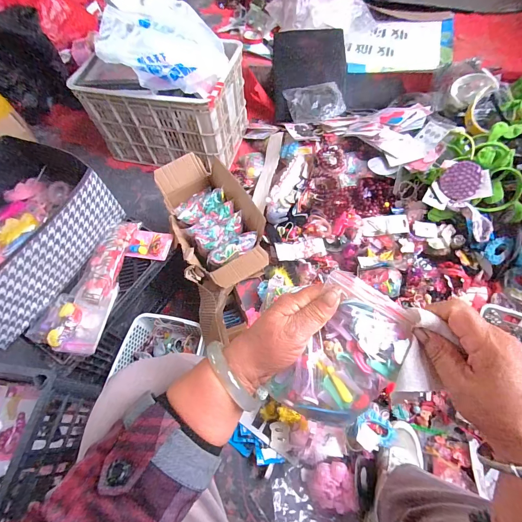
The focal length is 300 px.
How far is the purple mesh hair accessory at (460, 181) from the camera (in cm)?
81.7
